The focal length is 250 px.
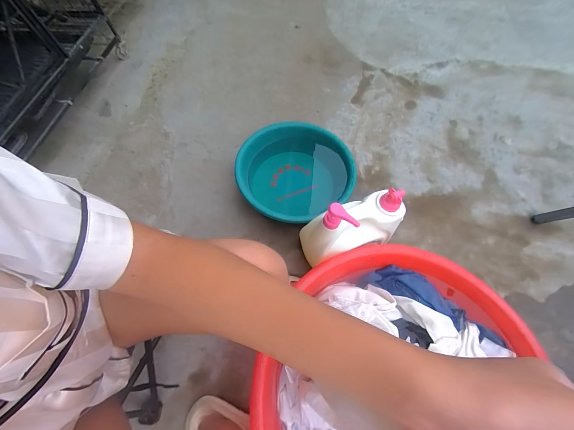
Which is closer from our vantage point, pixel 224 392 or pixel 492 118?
pixel 224 392

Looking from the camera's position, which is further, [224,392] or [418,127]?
[418,127]

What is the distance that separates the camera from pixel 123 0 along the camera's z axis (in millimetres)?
1467

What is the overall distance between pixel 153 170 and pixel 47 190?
0.817m

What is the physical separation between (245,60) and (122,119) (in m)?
0.641

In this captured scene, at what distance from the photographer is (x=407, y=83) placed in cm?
112.8

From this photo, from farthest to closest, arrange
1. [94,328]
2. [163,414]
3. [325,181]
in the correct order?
[325,181] > [163,414] > [94,328]

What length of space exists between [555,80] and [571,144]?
0.472 metres

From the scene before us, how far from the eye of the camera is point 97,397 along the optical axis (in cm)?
31.7

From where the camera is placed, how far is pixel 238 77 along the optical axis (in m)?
1.121

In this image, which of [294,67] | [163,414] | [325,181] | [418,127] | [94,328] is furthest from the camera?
[294,67]

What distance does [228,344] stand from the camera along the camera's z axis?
64.3cm

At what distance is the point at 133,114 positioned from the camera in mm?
1033

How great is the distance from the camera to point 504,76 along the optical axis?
44.79 inches

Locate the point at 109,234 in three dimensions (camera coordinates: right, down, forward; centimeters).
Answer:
(-13.0, 1.4, 18.1)

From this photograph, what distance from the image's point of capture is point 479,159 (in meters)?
0.939

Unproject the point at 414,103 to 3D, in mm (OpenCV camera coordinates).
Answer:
(549, -482, 1065)

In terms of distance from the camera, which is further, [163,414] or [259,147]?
[259,147]

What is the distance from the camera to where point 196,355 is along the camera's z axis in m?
0.632

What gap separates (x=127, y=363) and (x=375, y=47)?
58.77 inches

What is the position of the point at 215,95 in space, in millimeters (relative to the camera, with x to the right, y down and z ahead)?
(-318, -533, 1092)

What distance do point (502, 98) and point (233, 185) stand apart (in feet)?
4.034

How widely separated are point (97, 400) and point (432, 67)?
5.208ft
